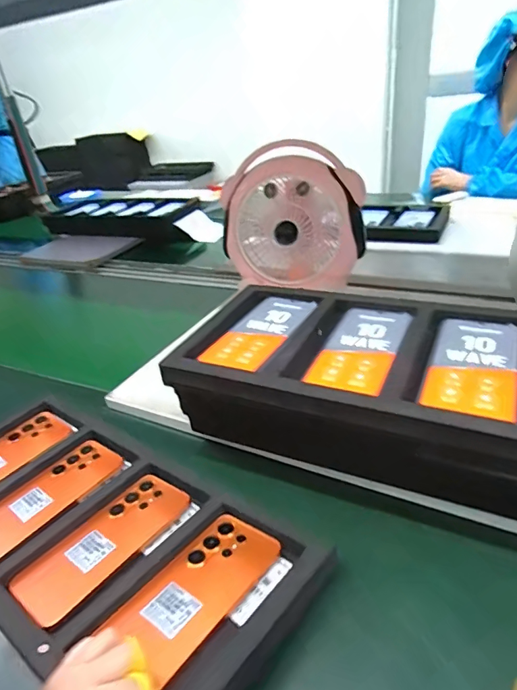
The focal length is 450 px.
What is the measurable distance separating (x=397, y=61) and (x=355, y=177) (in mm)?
1916

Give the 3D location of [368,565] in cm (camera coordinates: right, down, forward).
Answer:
(10.1, 20.2, 41.0)

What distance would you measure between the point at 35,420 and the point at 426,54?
2.41 metres

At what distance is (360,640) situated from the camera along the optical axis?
35.2 centimetres

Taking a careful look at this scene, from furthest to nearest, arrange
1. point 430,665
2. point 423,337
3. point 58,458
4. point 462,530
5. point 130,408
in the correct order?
point 130,408
point 58,458
point 423,337
point 462,530
point 430,665

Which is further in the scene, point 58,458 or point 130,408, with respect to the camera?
point 130,408

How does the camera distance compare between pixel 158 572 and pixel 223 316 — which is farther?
pixel 223 316

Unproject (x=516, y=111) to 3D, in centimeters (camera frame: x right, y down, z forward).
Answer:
(78.1, -70.6, 139.1)

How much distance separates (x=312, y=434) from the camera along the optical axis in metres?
0.46

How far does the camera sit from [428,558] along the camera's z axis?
16.04 inches

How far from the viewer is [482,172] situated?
1.44 metres

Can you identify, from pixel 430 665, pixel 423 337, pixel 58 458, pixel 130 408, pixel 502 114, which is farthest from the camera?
pixel 502 114

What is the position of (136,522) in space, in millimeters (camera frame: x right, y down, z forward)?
(-125, 183, 458)

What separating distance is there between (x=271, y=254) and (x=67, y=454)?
53.3 centimetres

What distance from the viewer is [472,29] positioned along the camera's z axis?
2.00 metres

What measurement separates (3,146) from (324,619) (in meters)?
2.51

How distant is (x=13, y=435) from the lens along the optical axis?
0.60 meters

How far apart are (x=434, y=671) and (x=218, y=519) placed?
216 millimetres

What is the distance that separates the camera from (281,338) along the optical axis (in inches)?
20.54

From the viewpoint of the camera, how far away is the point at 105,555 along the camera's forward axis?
42.5cm

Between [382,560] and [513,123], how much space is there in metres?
1.49

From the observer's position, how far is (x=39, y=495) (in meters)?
0.51

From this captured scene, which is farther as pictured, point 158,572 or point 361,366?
point 361,366
